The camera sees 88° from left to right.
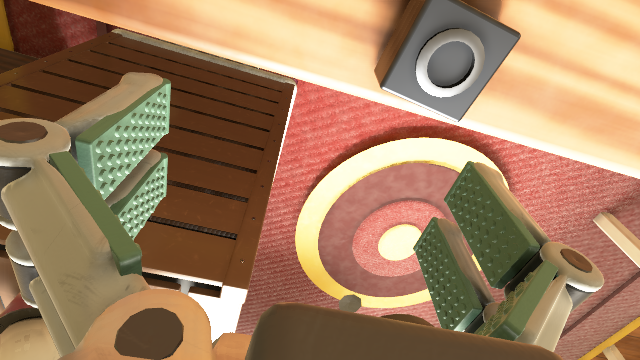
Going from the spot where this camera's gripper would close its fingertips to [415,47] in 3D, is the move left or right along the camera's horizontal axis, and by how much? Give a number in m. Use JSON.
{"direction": "right", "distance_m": 0.076}

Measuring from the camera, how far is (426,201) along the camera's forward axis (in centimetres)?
133.2

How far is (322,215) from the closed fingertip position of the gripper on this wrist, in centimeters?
126.5

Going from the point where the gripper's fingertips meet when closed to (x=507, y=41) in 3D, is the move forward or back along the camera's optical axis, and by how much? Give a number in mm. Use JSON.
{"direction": "forward", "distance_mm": 116}

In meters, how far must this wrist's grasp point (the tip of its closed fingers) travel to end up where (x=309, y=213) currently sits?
1.260

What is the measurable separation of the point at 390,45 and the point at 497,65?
0.086 m

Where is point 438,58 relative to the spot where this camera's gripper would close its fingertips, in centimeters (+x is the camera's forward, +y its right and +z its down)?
(12.4, 9.5, -9.3)

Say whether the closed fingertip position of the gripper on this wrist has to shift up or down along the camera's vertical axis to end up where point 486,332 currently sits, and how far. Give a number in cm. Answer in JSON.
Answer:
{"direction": "down", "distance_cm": 3.5}

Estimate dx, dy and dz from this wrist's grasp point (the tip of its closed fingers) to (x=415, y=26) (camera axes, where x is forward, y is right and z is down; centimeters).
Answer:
(11.2, 7.4, -11.2)

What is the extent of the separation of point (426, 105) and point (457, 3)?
0.252ft

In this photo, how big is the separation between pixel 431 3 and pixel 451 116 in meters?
0.092

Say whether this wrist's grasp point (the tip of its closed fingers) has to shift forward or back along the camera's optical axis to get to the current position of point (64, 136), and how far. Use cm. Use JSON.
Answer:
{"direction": "back", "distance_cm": 6.2}

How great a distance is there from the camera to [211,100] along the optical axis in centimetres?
73.2

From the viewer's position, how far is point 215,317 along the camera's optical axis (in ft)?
1.358

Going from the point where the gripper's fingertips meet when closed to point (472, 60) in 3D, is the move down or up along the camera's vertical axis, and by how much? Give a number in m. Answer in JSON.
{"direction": "up", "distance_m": 0.091}

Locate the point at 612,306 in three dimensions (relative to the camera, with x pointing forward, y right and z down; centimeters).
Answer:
(176.5, 154.1, 66.7)

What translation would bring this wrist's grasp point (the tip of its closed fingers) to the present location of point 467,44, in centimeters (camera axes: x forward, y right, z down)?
(11.2, 11.3, -9.9)

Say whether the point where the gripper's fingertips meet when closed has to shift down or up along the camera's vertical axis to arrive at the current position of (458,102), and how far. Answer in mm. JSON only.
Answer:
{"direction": "up", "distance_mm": 64}

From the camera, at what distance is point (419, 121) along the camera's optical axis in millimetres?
1185

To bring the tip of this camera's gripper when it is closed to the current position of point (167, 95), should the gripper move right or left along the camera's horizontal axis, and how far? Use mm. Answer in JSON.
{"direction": "left", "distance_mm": 48}
